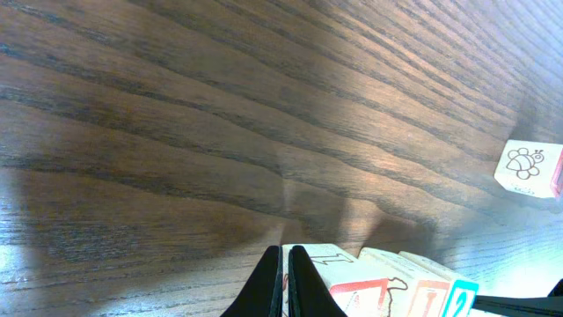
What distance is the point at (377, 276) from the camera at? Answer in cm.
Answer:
9.9
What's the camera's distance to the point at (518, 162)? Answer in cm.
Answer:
19.1
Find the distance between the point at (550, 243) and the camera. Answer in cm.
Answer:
29.9
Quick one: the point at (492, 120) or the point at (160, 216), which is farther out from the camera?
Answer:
point at (492, 120)
